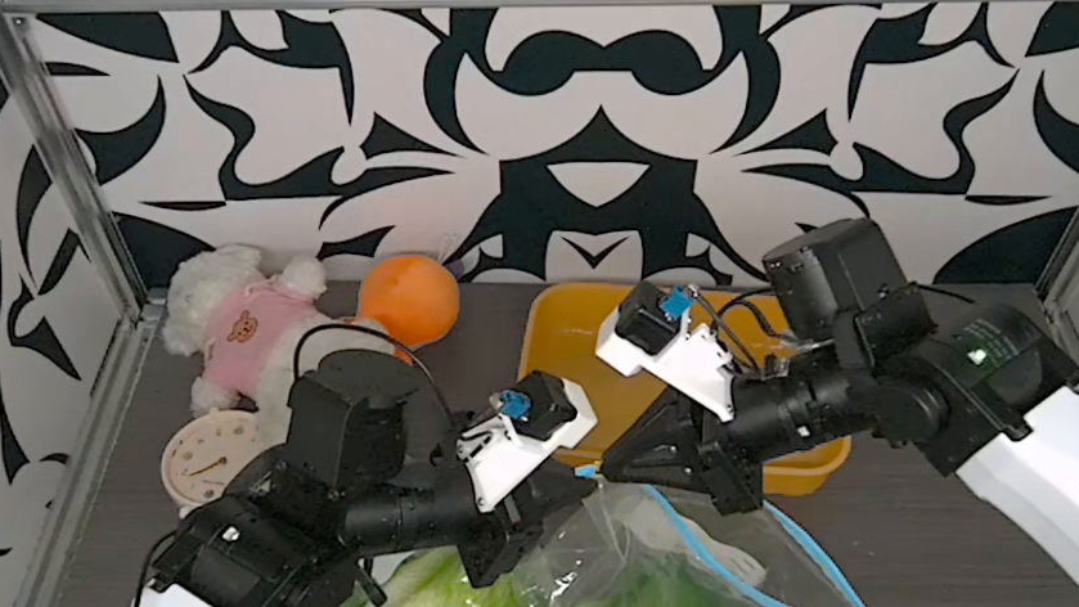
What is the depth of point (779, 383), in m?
0.583
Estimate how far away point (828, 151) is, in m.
1.137
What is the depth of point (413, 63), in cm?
103.2
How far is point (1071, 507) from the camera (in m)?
0.464
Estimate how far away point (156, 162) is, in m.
1.113
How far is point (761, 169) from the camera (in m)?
1.153
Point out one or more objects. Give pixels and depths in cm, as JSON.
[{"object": "orange plush toy", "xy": [413, 297], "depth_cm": 112.2}]
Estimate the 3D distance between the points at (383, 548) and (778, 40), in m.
0.729
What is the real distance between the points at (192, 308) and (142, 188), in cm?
17.4
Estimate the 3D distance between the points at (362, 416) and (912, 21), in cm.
78.7
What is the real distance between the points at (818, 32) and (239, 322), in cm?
69.3
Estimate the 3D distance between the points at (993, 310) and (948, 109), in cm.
67.7
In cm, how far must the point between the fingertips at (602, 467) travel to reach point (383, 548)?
16.3
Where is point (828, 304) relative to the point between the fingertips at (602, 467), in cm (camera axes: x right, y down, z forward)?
12.2, -10.1, -11.1
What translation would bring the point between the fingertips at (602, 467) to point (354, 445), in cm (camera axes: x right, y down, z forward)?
-14.1, -2.2, -13.5
